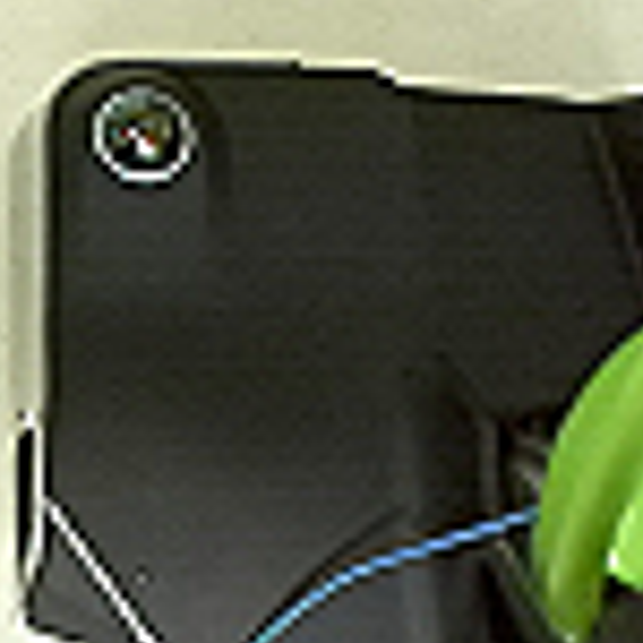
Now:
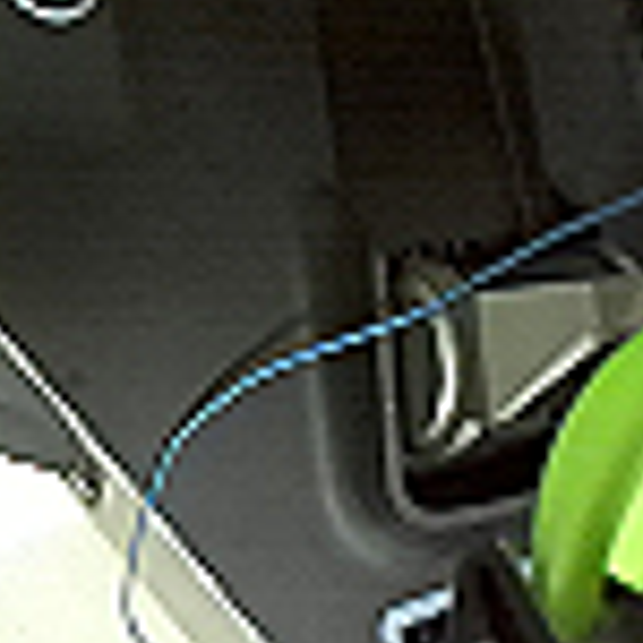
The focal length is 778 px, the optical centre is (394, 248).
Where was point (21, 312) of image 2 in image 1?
[89, 499]
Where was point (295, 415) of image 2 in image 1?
[390, 627]
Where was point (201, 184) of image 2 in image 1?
[290, 350]
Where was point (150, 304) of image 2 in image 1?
[228, 489]
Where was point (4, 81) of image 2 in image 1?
[90, 246]
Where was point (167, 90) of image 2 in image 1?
[258, 248]
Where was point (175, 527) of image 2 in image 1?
out of view
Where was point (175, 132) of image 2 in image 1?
[265, 294]
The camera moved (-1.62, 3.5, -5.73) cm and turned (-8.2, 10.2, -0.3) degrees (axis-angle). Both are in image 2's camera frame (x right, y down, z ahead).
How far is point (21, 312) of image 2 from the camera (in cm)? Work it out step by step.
Same point in image 1: (89, 499)
Lens distortion: small
With the camera's turn undone = (89, 499) rotated by (8.2, -10.2, 0.3) degrees = (-71, 395)
Parallax in x = -71 - 21 = -92 px
Pixels from centre = -71 - 394 = -465 px
Depth = (focal length · move right - pixels from centre · move ahead) / parallax = (778 · (-1.62) - (-465) · (-5.73)) / (-92) = (-1260.36 - 2664.45) / (-92) = -3924.81 / (-92) = 42.7 cm
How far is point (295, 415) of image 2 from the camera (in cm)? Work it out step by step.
Same point in image 1: (390, 627)
Lens distortion: small
With the camera's turn undone = (390, 627) rotated by (8.2, -10.2, 0.3) degrees = (252, 502)
Parallax in y = 502 - 415 = 87 px
Pixels from centre = 502 - 248 = 254 px
Depth = (focal length · move down - pixels from centre · move ahead) / parallax = (778 · 3.5 - 254 · (-5.73)) / 87 = (2723 - (-1455.42)) / 87 = 4178.42 / 87 = 48.0 cm
